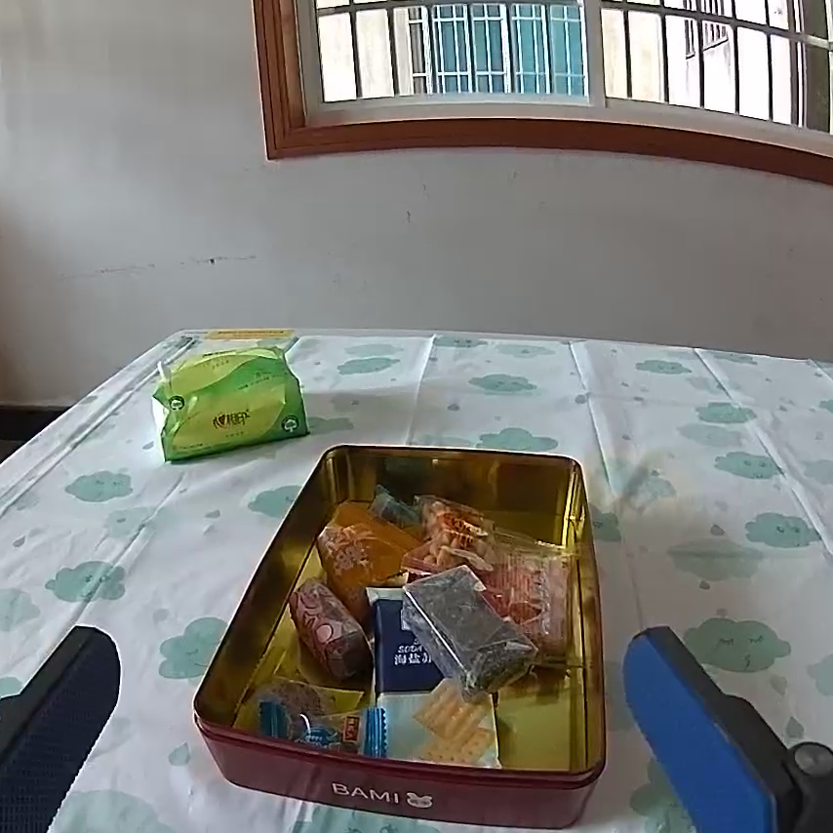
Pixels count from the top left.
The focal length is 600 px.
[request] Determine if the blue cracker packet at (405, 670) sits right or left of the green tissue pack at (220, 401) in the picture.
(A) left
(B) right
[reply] B
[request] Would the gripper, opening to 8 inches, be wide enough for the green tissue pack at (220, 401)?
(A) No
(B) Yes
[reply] B
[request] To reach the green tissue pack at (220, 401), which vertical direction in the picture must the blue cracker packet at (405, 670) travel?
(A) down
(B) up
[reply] B
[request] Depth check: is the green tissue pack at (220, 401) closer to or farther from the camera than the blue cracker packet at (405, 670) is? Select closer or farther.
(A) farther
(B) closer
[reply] A
